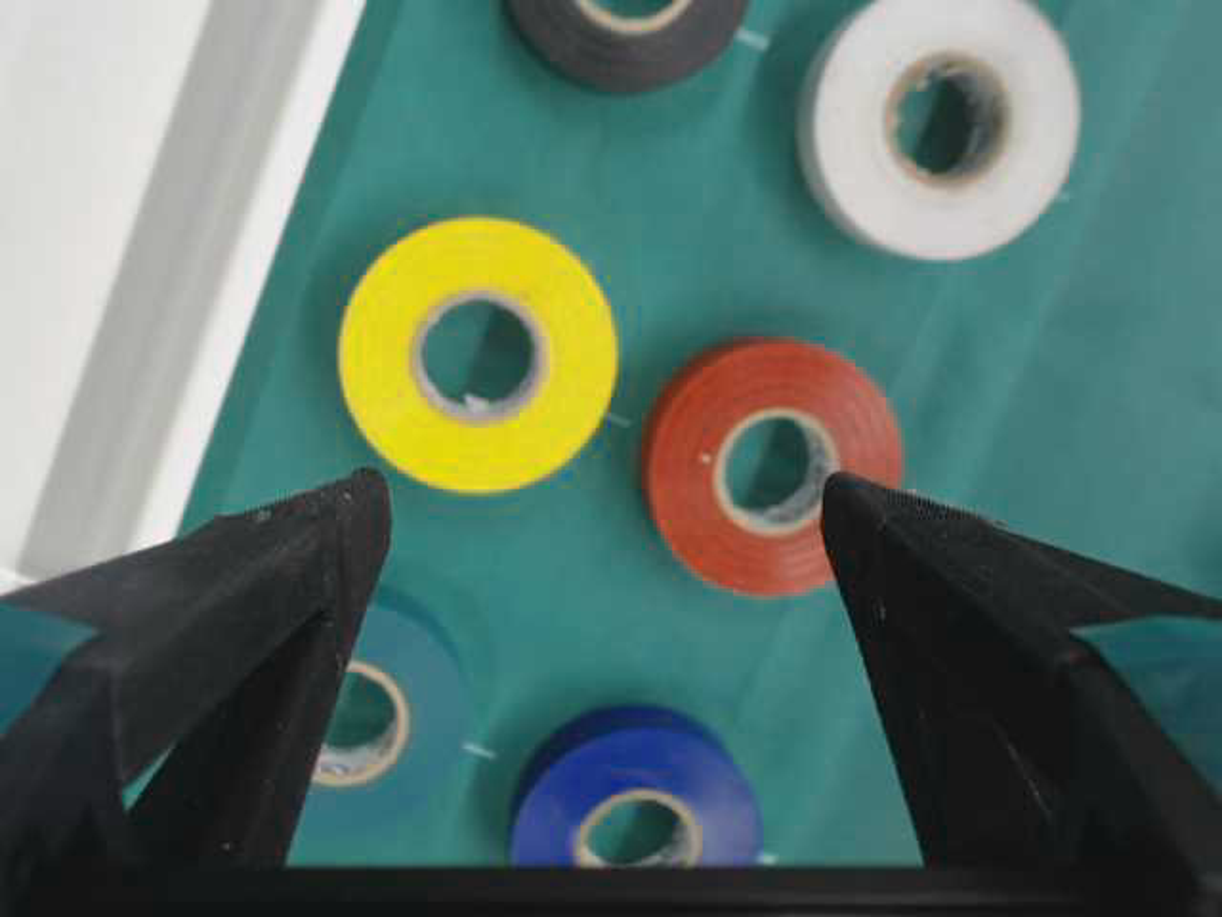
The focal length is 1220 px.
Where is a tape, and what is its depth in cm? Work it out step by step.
Pixel: (995, 48)
Endpoints: (799, 129), (1077, 129)
Size in pixels = 1077 − 799 = 278 px
True size ≈ 7.9 cm
Distance from the camera = focal length × true size ÷ size in pixels = 1220 × 7.9 ÷ 278 = 34.7 cm
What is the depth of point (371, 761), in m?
0.352
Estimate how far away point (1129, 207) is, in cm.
37.0
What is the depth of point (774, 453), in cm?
36.8
